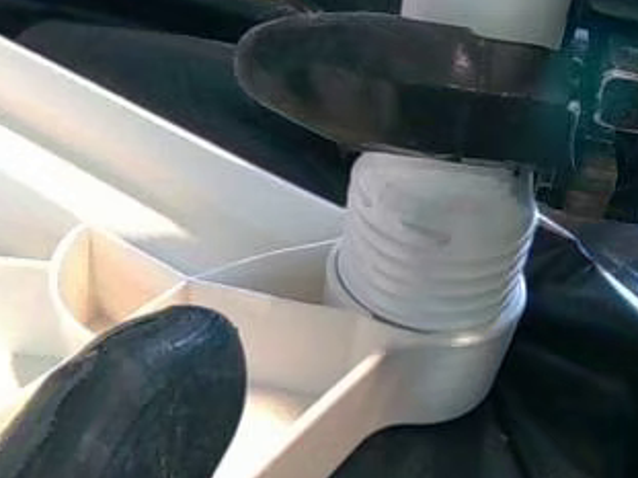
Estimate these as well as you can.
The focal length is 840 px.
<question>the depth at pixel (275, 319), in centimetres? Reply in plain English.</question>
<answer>The depth of pixel (275, 319) is 22.1 centimetres.</answer>
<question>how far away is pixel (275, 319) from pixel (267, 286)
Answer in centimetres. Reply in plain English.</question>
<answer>The Euclidean distance from pixel (267, 286) to pixel (275, 319) measures 0.9 centimetres.</answer>
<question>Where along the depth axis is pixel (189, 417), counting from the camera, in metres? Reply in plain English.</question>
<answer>The z-distance from the camera to pixel (189, 417) is 0.084 metres.</answer>
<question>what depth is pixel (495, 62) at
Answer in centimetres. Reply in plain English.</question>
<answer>From the viewpoint of this photo, pixel (495, 62) is 16.7 centimetres away.</answer>
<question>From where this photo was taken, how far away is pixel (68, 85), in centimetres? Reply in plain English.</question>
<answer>The distance from the camera to pixel (68, 85) is 27.4 centimetres.</answer>
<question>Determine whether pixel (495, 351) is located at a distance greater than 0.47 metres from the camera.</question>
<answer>No.</answer>
